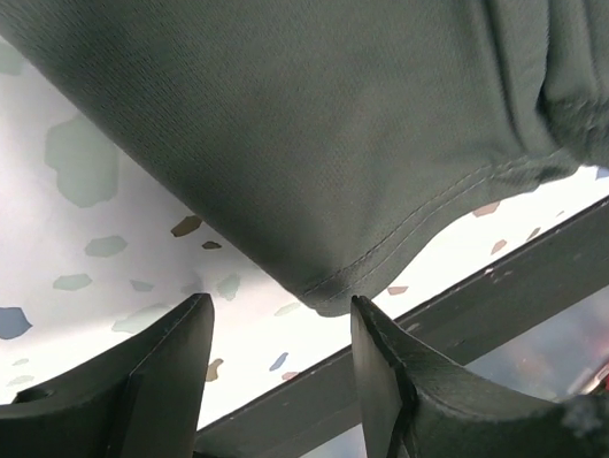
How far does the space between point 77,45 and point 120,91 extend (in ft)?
0.037

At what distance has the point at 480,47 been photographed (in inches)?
4.08

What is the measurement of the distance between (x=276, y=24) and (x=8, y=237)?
0.082 metres

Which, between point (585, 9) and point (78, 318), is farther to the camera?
point (78, 318)

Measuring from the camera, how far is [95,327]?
145mm

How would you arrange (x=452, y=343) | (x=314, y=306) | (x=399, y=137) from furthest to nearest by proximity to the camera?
(x=452, y=343), (x=314, y=306), (x=399, y=137)

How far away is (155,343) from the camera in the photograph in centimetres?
9.8

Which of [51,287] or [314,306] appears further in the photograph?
[314,306]

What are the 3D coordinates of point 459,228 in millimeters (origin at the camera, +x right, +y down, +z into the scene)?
(64, 0, 186)

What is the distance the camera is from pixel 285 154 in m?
0.115

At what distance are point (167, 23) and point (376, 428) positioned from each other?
95 millimetres

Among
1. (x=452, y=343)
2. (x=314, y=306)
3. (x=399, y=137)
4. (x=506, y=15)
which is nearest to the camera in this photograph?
(x=506, y=15)

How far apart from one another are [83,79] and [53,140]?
0.064ft

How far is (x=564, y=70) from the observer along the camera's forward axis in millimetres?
107

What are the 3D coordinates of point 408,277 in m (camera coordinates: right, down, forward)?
(0.047, 0.022, 0.201)

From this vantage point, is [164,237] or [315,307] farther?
[315,307]

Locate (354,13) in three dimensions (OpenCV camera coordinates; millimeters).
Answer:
(11, -46, 95)

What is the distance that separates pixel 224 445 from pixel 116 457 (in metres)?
0.210

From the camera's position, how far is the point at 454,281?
22.2 centimetres

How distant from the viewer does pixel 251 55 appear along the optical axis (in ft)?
0.305

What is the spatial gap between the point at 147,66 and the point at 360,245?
8.8 centimetres

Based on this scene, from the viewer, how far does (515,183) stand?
0.143m

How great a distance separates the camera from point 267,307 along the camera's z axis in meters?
0.175
